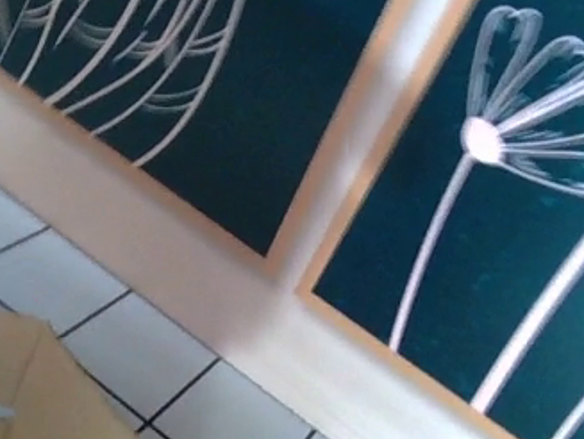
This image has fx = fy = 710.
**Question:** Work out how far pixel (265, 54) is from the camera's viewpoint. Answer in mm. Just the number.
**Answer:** 476

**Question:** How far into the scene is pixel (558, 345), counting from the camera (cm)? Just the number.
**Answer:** 44.7

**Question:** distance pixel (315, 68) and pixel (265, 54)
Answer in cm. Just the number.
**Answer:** 3.7

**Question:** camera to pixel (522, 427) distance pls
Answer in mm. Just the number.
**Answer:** 479

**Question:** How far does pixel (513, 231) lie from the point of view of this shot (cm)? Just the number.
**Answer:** 43.6

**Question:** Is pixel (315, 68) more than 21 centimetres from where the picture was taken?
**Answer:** yes

